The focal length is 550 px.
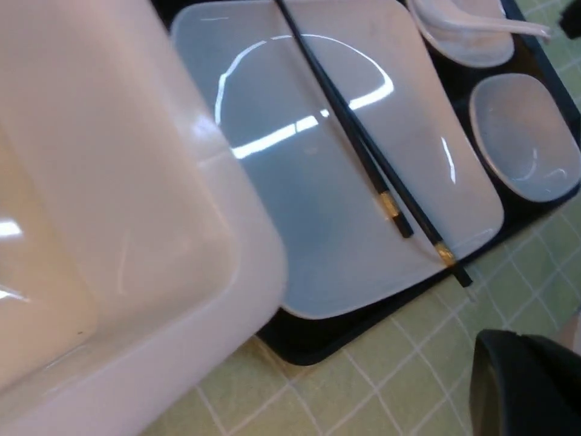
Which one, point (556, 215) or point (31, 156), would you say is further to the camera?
point (556, 215)

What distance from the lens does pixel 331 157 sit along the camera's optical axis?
0.41 m

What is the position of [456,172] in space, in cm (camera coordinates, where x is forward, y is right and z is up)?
(45.7, 14.0, 3.8)

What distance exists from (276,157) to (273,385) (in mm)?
155

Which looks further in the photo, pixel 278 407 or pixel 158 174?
pixel 278 407

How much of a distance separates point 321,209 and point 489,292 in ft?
0.54

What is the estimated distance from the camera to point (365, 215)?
0.40 metres

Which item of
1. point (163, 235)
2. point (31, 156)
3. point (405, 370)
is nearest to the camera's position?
point (163, 235)

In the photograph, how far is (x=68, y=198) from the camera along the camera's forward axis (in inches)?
11.34

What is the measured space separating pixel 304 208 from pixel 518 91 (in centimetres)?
27.2

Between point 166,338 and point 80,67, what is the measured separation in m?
0.12

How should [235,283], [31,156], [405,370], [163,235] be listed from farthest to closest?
[405,370] > [31,156] > [163,235] > [235,283]

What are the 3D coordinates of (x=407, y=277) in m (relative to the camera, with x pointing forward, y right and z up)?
(0.393, 0.084, -0.043)

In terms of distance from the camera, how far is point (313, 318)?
0.33m

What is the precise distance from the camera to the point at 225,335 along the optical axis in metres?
0.19

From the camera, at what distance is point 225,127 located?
37.6 cm

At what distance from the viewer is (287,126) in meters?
0.40

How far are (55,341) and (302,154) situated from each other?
203 millimetres

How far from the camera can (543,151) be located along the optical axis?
1.706ft

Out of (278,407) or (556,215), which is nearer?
(278,407)

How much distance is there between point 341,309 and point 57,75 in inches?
8.26

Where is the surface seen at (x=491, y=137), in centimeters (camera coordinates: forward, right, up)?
(50.4, 18.7, 7.5)

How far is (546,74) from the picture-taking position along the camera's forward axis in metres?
0.54
